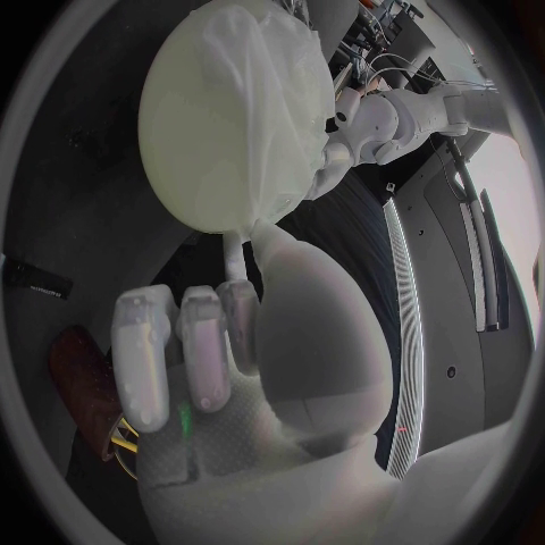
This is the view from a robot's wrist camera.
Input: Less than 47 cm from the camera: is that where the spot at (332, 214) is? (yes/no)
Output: No.
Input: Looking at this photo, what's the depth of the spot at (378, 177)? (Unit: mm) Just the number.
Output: 1848
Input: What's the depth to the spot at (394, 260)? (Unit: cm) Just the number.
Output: 146.8
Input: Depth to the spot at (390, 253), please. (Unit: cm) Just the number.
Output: 149.0
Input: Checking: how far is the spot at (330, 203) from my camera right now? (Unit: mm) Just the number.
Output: 1160
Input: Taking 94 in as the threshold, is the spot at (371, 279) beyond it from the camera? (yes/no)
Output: No.
